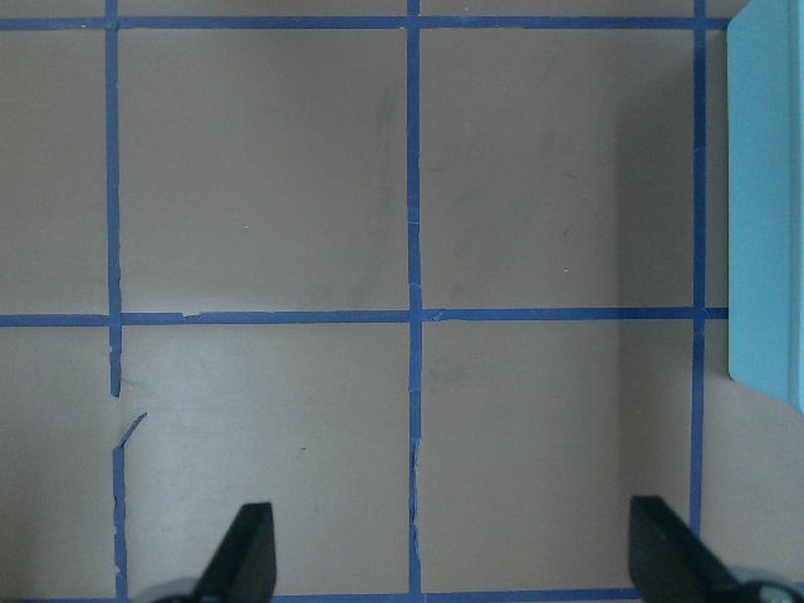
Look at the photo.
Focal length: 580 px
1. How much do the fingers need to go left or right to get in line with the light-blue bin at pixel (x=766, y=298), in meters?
0.26 m right
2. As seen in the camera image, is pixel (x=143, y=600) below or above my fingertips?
below
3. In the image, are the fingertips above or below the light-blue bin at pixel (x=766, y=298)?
below
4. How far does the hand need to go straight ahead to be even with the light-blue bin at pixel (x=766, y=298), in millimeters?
around 276 mm
